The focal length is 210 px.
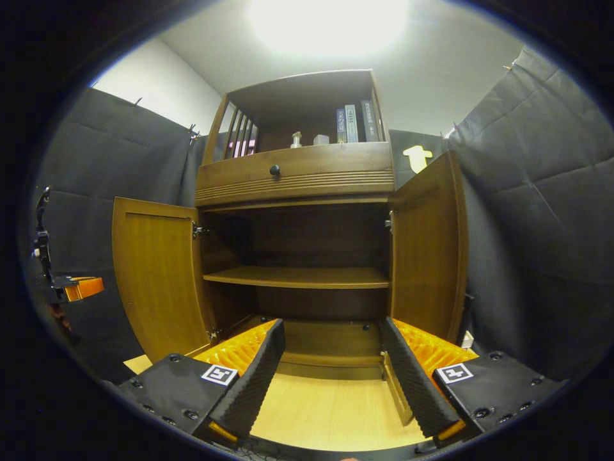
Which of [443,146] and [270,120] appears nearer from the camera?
[270,120]

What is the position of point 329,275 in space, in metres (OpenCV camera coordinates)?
(0.060, 0.143, 0.559)

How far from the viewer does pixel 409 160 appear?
3.922 ft

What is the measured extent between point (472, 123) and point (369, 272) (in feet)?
3.735

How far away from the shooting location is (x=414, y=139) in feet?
4.046

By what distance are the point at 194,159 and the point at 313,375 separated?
59.04 inches

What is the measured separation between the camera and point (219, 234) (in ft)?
2.153

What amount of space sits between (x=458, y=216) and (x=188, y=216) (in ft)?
1.989

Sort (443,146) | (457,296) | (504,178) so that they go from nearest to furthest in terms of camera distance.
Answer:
(457,296), (504,178), (443,146)

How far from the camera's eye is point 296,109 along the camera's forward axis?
30.63 inches

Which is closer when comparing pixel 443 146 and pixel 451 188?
pixel 451 188

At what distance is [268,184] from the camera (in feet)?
1.648

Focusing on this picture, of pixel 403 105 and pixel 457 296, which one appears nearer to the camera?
pixel 457 296

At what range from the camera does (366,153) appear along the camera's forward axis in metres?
0.456

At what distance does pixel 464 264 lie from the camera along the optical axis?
0.506 ft

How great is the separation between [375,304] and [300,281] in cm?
44.2

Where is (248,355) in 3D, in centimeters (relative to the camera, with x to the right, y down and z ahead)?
(-3.5, 7.6, 9.1)

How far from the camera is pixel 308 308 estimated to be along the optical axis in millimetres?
826

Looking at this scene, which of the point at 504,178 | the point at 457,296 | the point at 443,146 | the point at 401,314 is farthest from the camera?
the point at 443,146

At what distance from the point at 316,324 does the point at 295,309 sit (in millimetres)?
124

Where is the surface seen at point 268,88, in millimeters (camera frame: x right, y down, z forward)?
(-182, -646, 637)

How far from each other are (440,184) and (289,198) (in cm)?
35.5

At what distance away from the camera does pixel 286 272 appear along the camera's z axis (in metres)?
0.636
